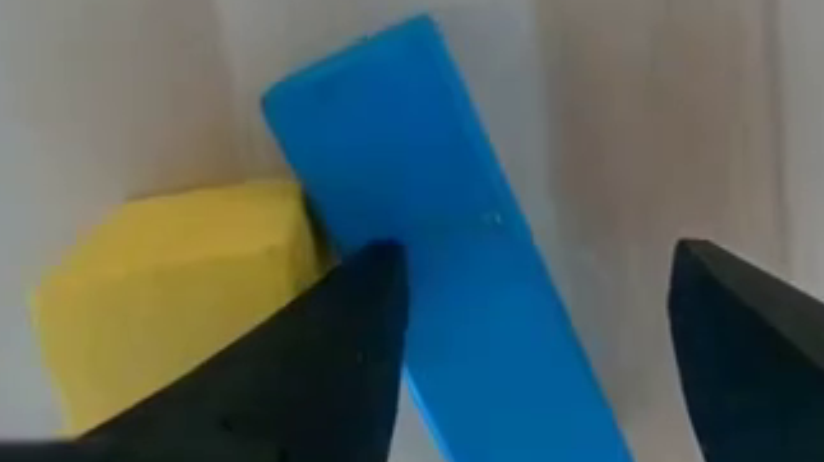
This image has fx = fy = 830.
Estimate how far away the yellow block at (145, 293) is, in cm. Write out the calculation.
Real size ~ 3.4 cm
Endpoints: (40, 354), (304, 203)
Size in pixels = sqrt((304 - 40)**2 + (354 - 203)**2) = 304 px
Depth = focal length * real size / size in pixels = 830 * 3.4 / 304 = 9.3 cm
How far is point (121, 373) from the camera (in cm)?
9.5
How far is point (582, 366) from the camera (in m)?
0.111
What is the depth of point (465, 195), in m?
0.105
